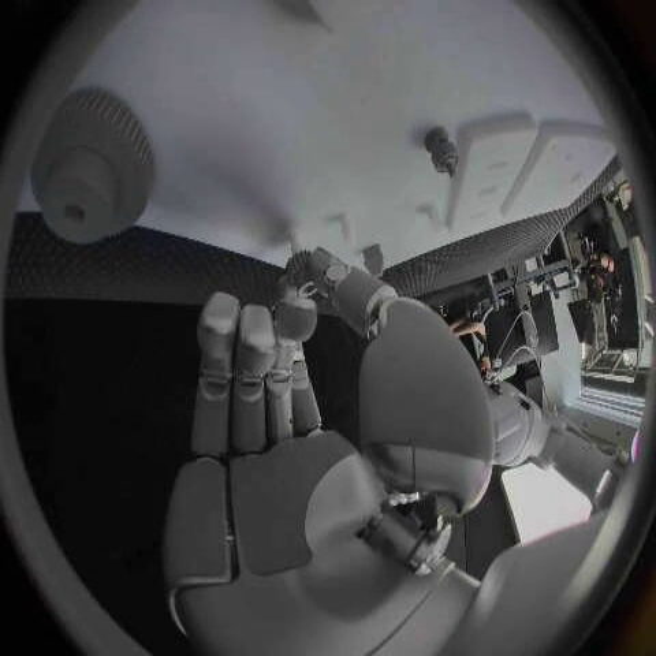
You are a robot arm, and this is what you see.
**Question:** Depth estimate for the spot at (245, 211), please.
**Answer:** 3.8in

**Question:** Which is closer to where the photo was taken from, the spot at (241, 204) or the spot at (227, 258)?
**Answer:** The spot at (241, 204)

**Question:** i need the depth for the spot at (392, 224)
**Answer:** 5.7in

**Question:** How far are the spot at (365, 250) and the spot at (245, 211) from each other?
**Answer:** 4.8in

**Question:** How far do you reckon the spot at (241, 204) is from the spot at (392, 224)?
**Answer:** 4.8in

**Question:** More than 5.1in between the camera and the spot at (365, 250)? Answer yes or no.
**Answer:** Yes

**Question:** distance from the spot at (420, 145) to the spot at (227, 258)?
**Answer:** 6.0in

